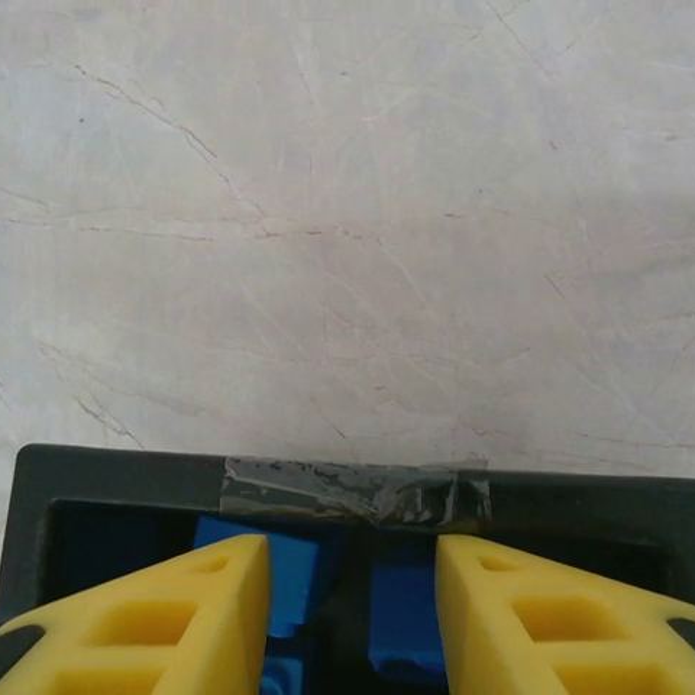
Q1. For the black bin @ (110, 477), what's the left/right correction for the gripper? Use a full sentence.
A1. The TCP must translate sideways to align with the black bin @ (110, 477), by 46 mm to the left.

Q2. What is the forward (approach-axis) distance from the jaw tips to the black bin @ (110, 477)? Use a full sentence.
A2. The gripper's remaining advance to be level with the black bin @ (110, 477) is 19 mm.

